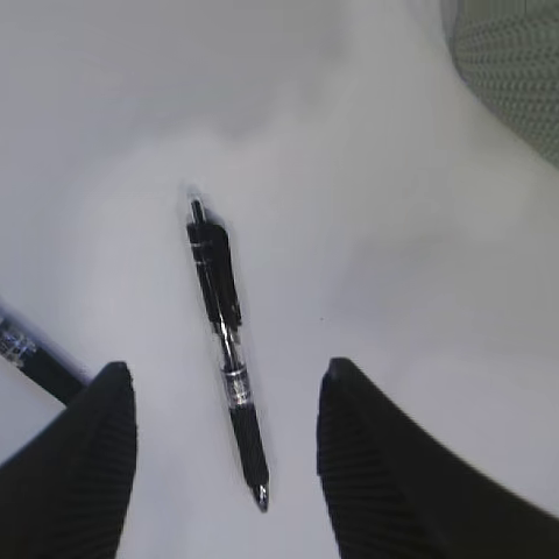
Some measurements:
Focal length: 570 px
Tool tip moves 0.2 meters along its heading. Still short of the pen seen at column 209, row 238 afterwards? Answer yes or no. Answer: no
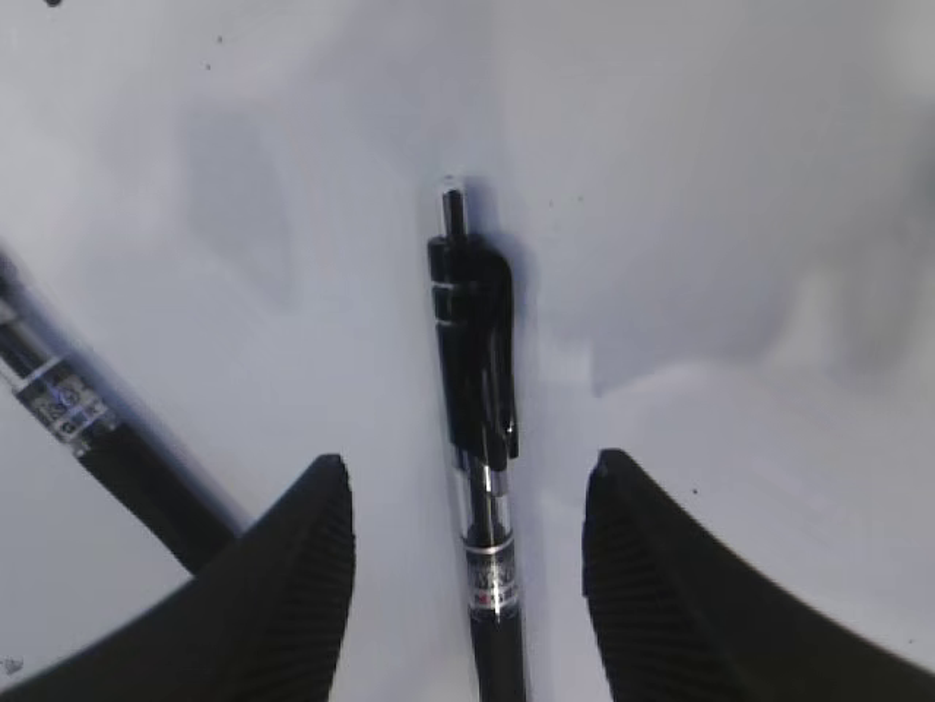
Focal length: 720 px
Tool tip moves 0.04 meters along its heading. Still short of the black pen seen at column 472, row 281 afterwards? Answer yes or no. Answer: no
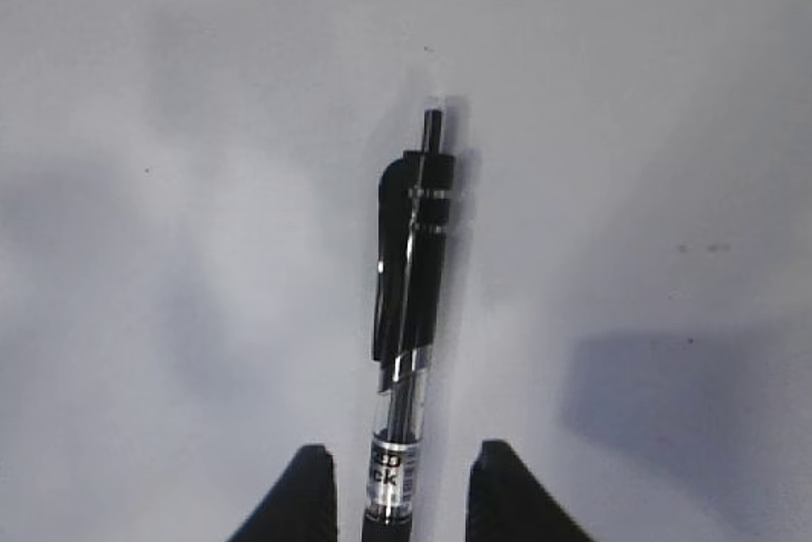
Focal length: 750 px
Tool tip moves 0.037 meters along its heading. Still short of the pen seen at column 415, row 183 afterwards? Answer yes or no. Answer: yes
